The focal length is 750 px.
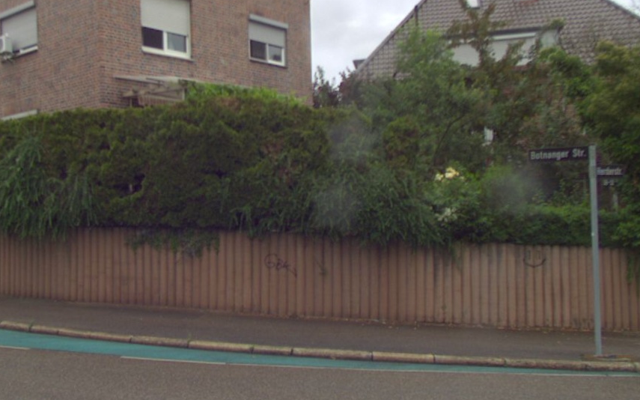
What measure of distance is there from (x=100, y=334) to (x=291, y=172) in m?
4.77

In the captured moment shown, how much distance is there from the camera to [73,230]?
15.1m

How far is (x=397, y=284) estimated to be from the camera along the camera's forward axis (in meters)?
14.6

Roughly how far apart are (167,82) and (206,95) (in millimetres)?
3052

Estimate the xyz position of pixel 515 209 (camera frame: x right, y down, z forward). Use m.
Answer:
(3.62, 0.18, 14.92)

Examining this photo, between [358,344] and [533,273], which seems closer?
[358,344]

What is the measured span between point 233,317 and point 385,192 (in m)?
3.65

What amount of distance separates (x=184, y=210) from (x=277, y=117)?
2.53 metres

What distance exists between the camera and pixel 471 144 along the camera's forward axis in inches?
914

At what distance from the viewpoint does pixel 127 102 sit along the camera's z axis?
713 inches

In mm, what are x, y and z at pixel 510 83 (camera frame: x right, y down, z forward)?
(6059, -3645, 25672)

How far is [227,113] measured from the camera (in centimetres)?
1424

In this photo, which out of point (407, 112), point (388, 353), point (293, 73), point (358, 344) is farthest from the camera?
point (293, 73)

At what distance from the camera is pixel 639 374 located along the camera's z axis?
34.2ft

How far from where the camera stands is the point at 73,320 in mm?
12999

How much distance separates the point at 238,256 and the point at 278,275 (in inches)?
34.6

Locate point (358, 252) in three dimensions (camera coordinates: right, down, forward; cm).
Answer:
(70, 98, 1463)

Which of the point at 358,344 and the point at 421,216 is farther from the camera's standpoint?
the point at 421,216

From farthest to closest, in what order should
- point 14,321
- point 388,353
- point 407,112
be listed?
point 407,112
point 14,321
point 388,353

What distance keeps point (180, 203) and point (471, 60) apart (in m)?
17.9

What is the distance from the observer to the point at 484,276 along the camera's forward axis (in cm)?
1483

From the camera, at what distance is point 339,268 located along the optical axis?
14.6 metres

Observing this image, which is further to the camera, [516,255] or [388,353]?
[516,255]
